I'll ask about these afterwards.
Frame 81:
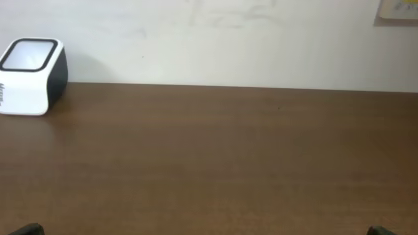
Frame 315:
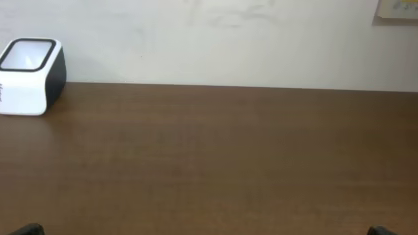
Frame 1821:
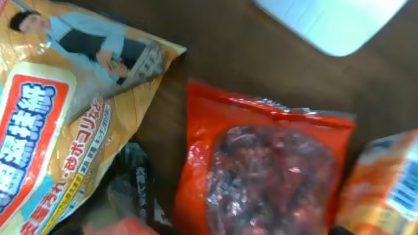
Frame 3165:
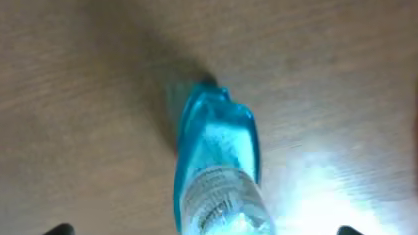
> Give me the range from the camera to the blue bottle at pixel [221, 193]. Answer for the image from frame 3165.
I'd estimate 111 mm.
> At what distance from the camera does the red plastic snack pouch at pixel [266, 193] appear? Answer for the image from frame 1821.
Close to 182 mm.
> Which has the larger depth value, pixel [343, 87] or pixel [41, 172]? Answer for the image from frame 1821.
Pixel [343, 87] is farther.
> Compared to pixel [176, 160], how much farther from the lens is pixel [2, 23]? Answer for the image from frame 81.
It's 151 mm deeper.
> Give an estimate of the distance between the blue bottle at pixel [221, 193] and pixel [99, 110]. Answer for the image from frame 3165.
That's roughly 181 mm.
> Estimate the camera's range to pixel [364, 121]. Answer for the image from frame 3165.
283 mm from the camera.
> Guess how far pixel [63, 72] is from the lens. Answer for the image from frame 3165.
That's 255 mm.
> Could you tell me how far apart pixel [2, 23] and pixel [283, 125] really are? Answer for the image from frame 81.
Best guess: 517 mm.
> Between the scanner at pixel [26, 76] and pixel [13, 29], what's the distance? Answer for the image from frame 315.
It comes to 155 mm.
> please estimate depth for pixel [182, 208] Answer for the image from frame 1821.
Its depth is about 184 mm.
